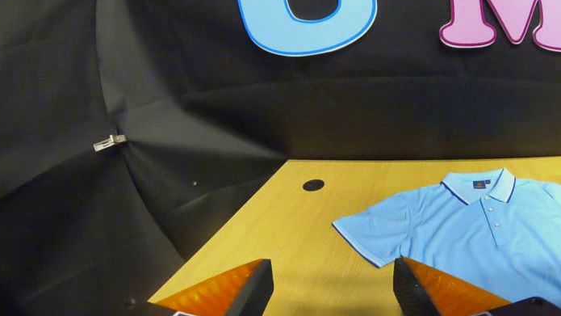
1. Looking at this photo, what's the depth of pixel (240, 283)?
About 12.3 cm
2. Work out how far pixel (186, 157) is from the camera's viewpoint.
About 71.9 cm
3. Work out how far pixel (322, 114) is from pixel (240, 283).
About 50.9 cm
4. What's the depth to pixel (322, 114)?
About 58.1 cm
5. Depth reading at pixel (437, 127)?
About 49.7 cm
6. I need to know: is pixel (348, 145) nearer the camera than pixel (253, 223) is?
No
7. Say the depth of pixel (312, 207).
About 52.0 cm
